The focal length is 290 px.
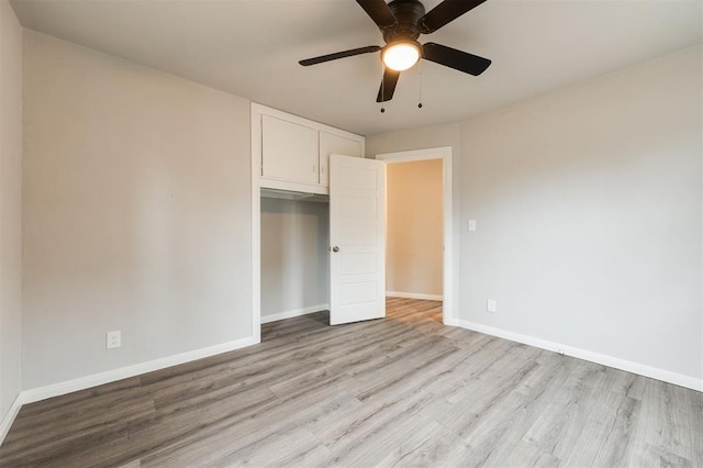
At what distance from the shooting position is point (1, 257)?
1592 millimetres

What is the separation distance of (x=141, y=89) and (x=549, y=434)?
3.68 meters

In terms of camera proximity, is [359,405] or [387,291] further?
[387,291]

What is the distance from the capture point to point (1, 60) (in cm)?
159

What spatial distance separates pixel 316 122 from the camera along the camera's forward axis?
3.51m

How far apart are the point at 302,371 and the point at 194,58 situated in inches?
102

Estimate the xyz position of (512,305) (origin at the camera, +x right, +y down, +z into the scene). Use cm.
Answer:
(170, 76, 309)

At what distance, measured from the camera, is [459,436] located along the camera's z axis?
1.64m

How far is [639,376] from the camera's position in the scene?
2299mm

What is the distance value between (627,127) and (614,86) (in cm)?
37

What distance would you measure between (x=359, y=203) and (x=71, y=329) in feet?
9.40

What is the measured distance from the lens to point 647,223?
7.52ft

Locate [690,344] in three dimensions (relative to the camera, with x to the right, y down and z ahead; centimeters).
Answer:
(245, 80, 212)

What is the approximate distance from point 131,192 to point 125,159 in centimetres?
25

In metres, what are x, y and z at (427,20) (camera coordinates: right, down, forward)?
(0.40, -1.11, 1.52)

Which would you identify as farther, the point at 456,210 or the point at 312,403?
the point at 456,210

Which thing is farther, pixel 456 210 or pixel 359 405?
pixel 456 210

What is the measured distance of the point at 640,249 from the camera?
2.32 metres

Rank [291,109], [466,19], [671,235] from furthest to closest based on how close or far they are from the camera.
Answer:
[291,109] > [671,235] > [466,19]

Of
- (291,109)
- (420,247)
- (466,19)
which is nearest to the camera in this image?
(466,19)

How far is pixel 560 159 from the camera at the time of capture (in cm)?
274

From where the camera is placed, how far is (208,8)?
1737 millimetres

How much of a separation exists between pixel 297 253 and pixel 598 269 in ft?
10.7
